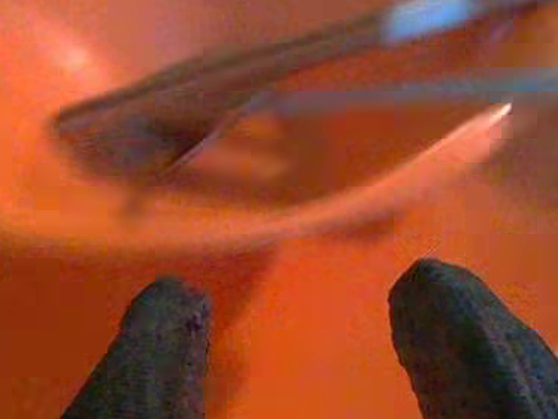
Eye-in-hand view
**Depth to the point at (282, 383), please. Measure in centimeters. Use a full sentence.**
Measured from the camera, the point at (282, 383) is 15.5 cm away.

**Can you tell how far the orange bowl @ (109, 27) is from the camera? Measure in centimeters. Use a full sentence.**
The orange bowl @ (109, 27) has a depth from the camera of 22.1 cm.

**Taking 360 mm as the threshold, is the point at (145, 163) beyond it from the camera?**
No

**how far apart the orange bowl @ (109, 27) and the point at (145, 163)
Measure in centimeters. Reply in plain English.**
Straight-line distance, the orange bowl @ (109, 27) to the point at (145, 163): 5.8 cm.

